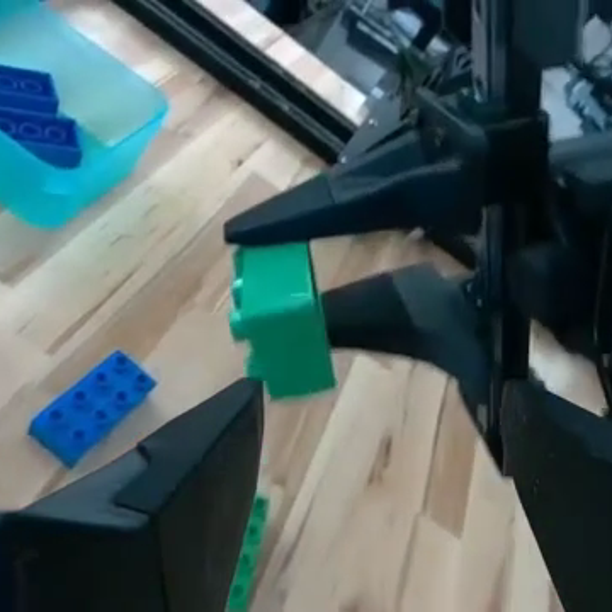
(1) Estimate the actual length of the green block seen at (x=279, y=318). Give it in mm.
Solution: 43
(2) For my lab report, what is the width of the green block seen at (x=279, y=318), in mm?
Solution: 24
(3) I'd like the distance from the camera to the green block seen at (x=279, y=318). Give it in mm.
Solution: 137
